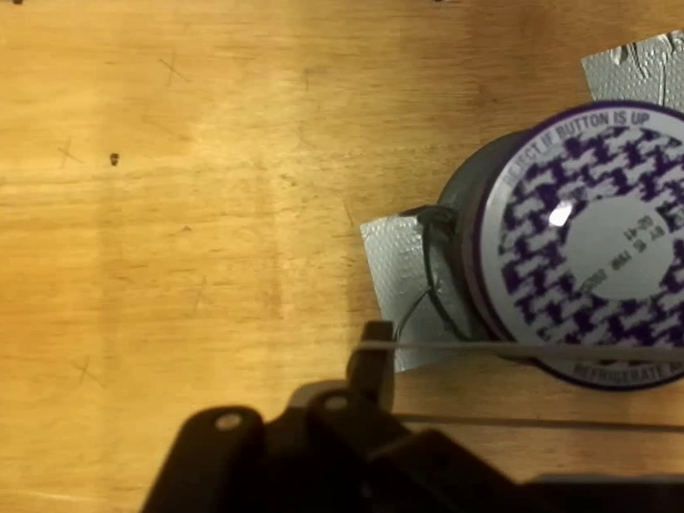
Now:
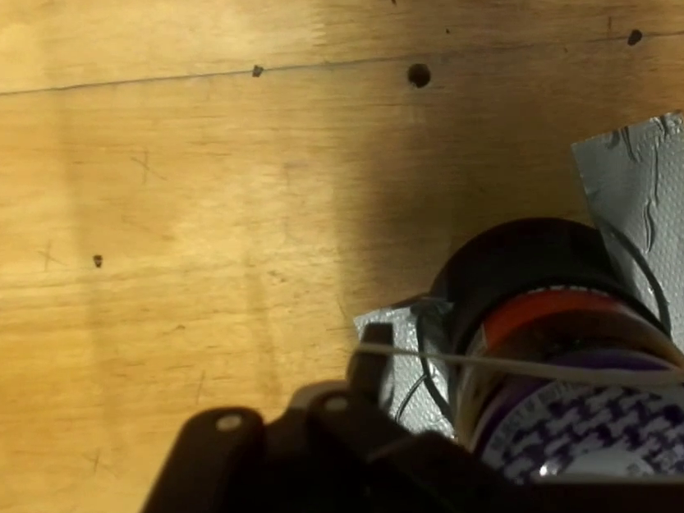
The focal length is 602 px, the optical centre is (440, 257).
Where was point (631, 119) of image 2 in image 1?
[639, 36]
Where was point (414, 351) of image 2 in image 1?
[419, 262]
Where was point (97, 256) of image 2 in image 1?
[114, 154]
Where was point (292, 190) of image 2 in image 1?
[310, 95]
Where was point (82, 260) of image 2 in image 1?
[99, 158]
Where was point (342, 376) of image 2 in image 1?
[344, 286]
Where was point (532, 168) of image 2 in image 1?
[543, 81]
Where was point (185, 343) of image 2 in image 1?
[190, 245]
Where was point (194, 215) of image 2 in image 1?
[212, 117]
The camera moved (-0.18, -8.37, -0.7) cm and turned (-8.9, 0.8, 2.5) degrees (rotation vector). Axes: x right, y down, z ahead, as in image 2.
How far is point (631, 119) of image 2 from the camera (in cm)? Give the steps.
Match in image 1: (639, 36)
Lens distortion: small
With the camera's turn undone = (639, 36) rotated by (8.9, -0.8, -2.5) degrees = (632, -85)
Shift in y = -85 - 119 = -204 px
Pixels from centre = -85 - 257 = -342 px
Depth = (focal length · move down - pixels from centre · move ahead) / shift = (602 · (-8.37) - (-342) · (-0.7)) / (-204) = (-5038.74 - 239.4) / (-204) = -5278.14 / (-204) = 25.9 cm
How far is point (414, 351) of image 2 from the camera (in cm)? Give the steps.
Match in image 1: (419, 262)
Lens distortion: small
With the camera's turn undone = (419, 262) rotated by (8.9, -0.8, -2.5) degrees = (408, 169)
Shift in y = 169 - 351 = -182 px
Pixels from centre = 169 - 257 = -88 px
Depth = (focal length · move down - pixels from centre · move ahead) / shift = (602 · (-8.37) - (-88) · (-0.7)) / (-182) = (-5038.74 - 61.6) / (-182) = -5100.34 / (-182) = 28.0 cm
